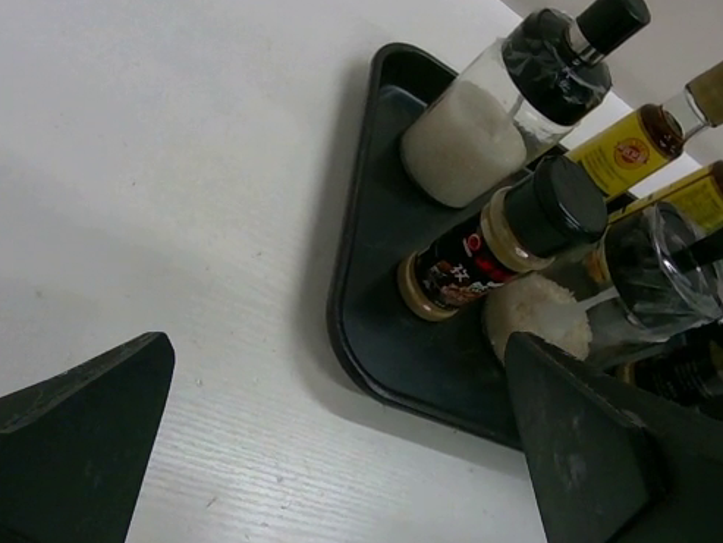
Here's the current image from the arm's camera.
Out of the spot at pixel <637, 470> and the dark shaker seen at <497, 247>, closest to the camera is the spot at pixel <637, 470>.
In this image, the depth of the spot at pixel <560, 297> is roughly 30.5 cm.
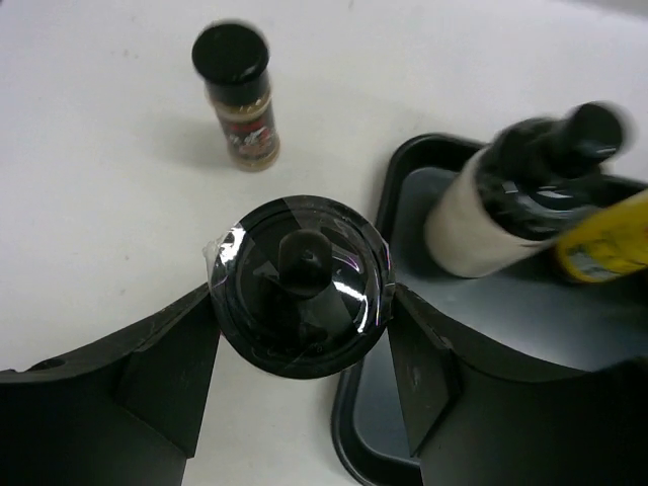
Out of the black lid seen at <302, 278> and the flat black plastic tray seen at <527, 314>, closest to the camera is the black lid.
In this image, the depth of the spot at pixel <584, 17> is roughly 35.8 cm.
